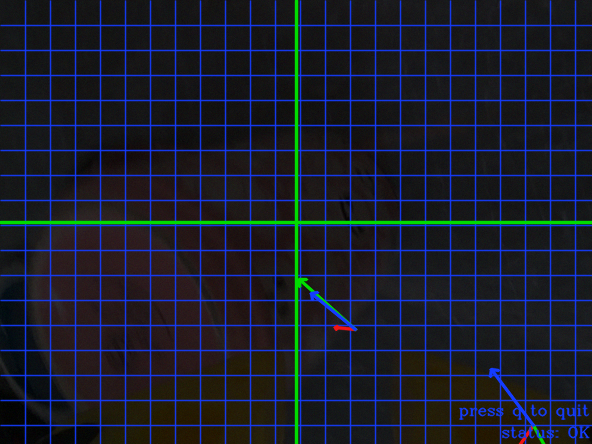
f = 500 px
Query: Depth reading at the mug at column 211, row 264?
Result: roughly 122 mm
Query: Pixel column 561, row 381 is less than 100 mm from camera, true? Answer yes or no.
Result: no
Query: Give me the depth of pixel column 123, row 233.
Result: roughly 130 mm
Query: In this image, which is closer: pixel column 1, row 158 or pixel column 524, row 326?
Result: pixel column 524, row 326
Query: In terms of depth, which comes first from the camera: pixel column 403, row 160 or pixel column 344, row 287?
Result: pixel column 344, row 287
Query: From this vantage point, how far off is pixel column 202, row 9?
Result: roughly 239 mm
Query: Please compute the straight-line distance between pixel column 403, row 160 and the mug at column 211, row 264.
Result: roughly 117 mm
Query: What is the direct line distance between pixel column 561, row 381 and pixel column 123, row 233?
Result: roughly 182 mm
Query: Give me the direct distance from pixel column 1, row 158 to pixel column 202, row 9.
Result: roughly 188 mm
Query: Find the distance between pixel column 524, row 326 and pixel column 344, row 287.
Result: roughly 93 mm
